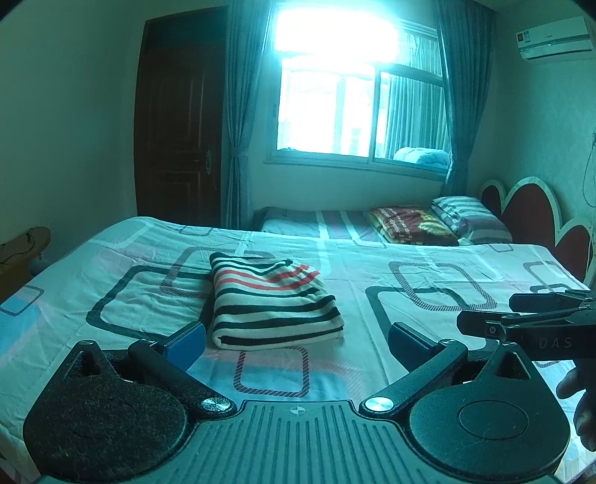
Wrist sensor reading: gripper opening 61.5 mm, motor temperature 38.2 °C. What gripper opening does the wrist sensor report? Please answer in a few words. 61.5 mm
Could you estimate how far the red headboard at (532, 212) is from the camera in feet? 5.0 feet
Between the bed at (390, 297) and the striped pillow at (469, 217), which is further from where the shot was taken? the striped pillow
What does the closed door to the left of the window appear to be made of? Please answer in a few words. Dark brown wood
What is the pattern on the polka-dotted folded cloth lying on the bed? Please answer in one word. Striped
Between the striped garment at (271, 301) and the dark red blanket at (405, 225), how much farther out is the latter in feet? 3.9 feet
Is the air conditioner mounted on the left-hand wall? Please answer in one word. No
